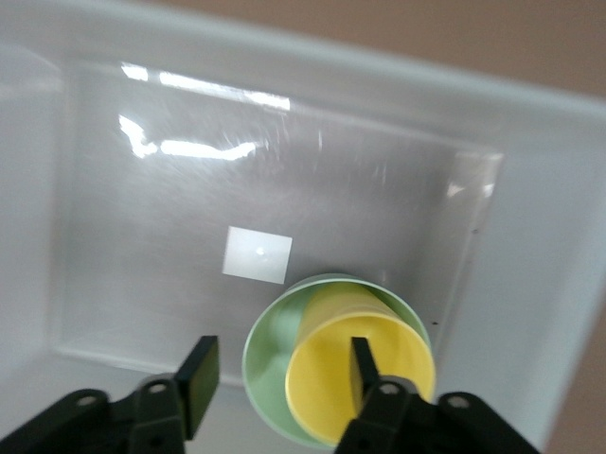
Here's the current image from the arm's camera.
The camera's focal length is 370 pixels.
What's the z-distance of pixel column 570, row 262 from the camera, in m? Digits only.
0.265
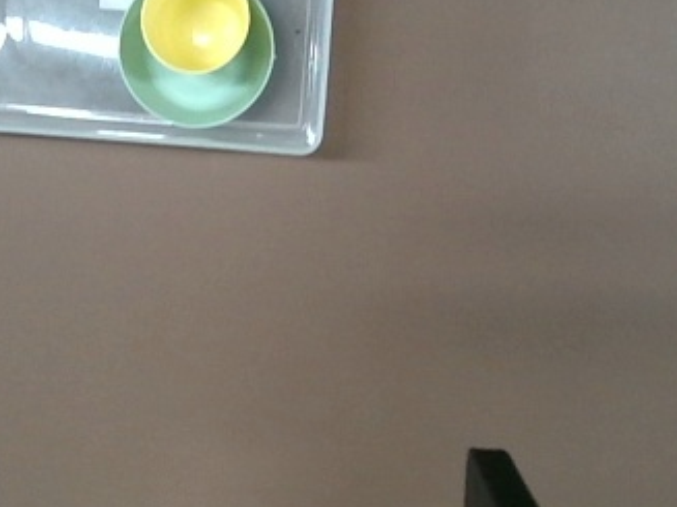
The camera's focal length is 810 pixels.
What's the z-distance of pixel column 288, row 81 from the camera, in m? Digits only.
0.645
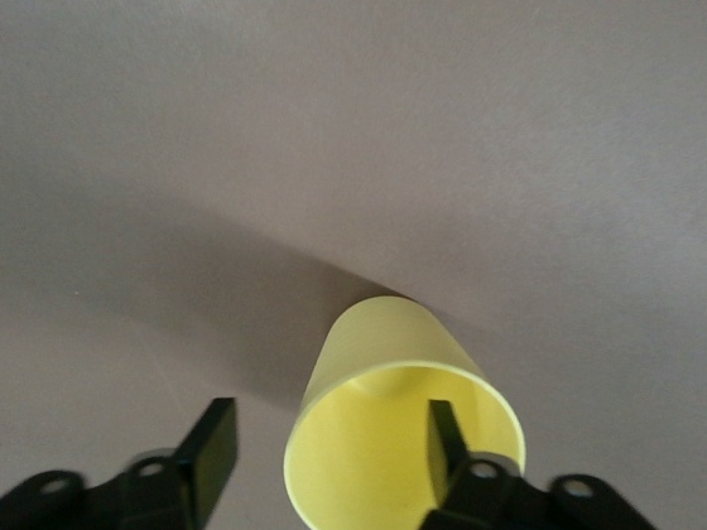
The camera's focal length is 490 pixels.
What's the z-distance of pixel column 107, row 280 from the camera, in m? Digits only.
0.221
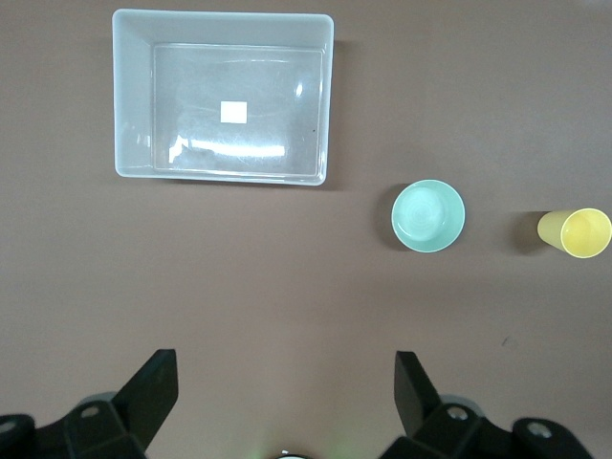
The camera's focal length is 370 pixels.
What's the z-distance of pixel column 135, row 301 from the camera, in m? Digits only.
0.688
